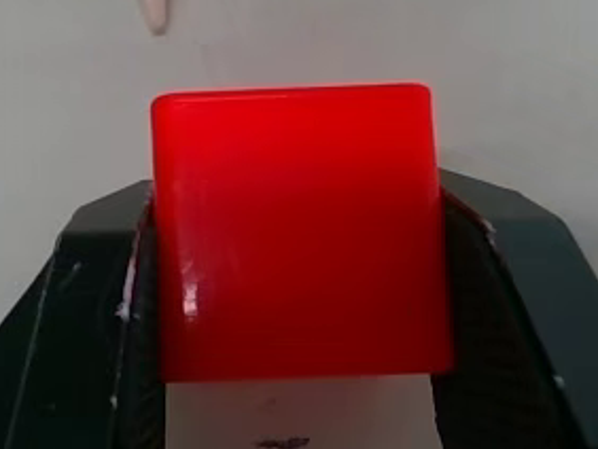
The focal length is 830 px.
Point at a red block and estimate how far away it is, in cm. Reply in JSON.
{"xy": [300, 219], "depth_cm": 8.1}
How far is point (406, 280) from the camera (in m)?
0.080
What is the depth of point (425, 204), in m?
0.081
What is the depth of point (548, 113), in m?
0.110
